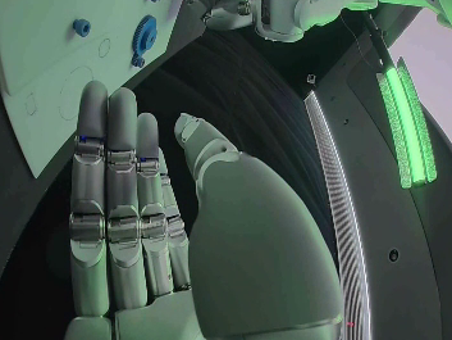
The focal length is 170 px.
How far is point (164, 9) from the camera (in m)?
0.265
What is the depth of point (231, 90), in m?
1.202
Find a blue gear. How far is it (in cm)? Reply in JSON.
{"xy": [144, 37], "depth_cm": 24.1}
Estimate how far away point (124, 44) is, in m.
0.219
